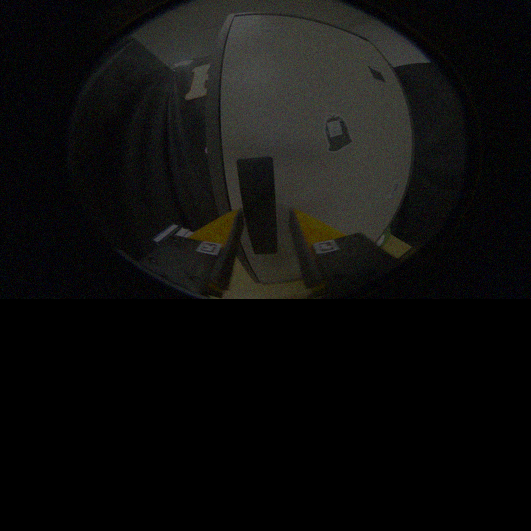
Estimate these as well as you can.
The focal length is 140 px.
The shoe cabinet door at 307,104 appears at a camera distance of 127 millimetres.
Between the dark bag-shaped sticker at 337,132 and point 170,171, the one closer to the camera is the dark bag-shaped sticker at 337,132.
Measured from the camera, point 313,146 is 132 millimetres away.
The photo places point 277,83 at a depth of 122 millimetres.
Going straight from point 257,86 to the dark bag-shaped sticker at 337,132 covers 101 millimetres.
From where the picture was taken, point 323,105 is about 129 millimetres away.
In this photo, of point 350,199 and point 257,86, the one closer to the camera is point 257,86.
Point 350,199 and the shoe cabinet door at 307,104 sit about 147 millimetres from each other.
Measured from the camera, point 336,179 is 140 millimetres away.
